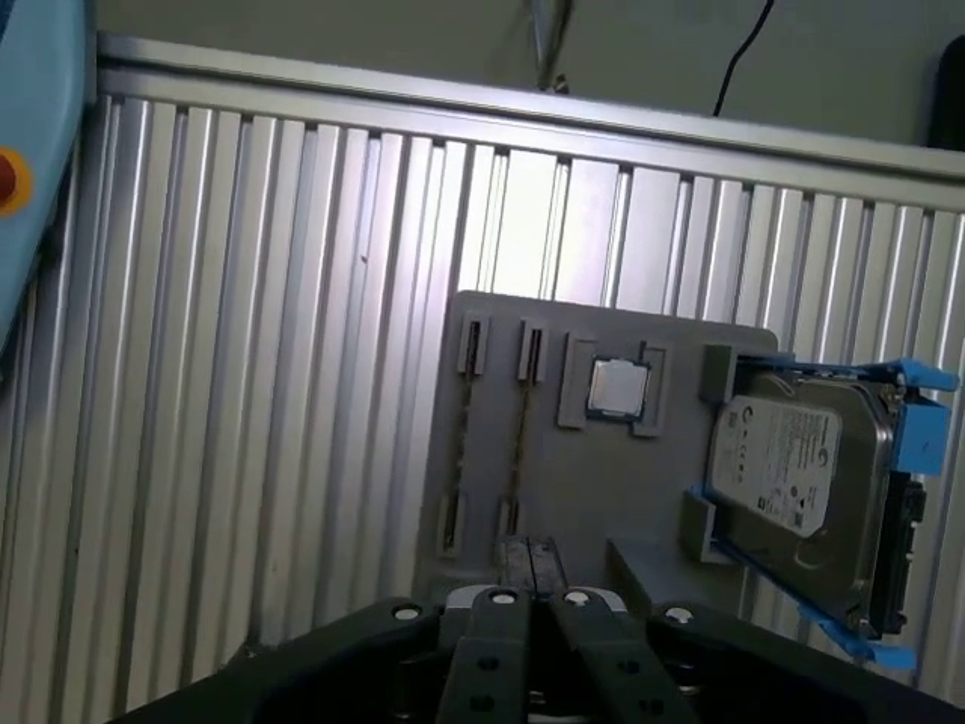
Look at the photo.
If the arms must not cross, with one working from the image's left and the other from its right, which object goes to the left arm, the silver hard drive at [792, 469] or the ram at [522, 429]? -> The ram.
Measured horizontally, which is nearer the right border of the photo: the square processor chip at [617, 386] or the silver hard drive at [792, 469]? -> The silver hard drive.
